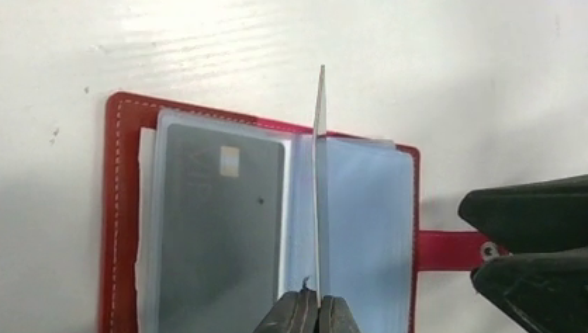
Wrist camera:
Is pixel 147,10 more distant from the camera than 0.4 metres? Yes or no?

No

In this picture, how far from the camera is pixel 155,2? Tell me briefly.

Depth: 0.221 metres.

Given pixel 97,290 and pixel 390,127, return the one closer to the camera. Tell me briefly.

It's pixel 97,290.

